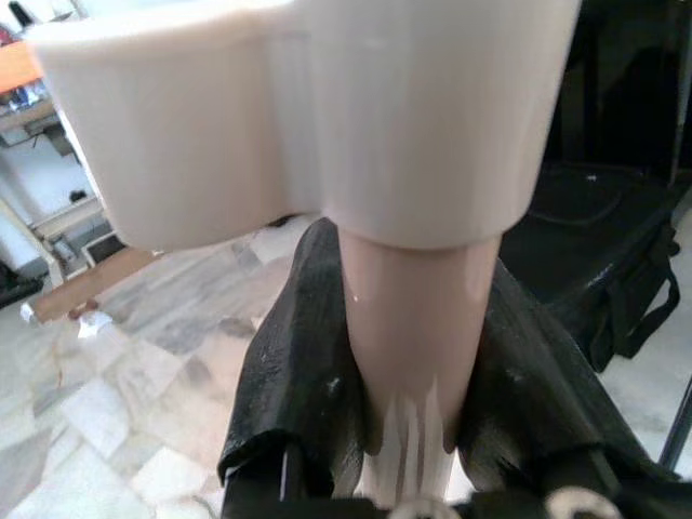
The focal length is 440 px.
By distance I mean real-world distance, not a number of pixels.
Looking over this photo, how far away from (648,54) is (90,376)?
5.357 ft

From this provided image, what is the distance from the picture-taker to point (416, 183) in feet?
0.192

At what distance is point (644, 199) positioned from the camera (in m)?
0.854

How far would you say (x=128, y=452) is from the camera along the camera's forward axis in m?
1.014

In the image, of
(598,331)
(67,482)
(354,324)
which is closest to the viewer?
(354,324)

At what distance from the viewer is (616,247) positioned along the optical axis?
777 mm

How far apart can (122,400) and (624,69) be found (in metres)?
1.450

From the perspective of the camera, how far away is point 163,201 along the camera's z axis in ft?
0.207

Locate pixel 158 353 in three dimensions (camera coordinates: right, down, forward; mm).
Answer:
(-560, 292, 1287)

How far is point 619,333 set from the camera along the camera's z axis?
80.7 centimetres

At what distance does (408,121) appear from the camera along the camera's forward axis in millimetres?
54

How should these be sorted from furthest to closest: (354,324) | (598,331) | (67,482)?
(67,482) → (598,331) → (354,324)

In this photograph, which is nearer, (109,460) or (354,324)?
(354,324)

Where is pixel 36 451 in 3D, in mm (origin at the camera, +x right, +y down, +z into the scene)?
(-794, 503, 1109)

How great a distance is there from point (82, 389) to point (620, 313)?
4.508ft

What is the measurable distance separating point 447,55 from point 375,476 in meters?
0.063

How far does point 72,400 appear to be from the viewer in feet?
4.028

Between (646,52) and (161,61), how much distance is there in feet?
3.651

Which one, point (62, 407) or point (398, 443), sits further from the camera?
point (62, 407)

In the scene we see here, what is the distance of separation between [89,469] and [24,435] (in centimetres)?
31.6

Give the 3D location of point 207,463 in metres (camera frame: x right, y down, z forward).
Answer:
(-0.300, 0.446, 0.927)

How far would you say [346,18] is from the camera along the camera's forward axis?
4.9cm

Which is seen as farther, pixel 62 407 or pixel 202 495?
pixel 62 407
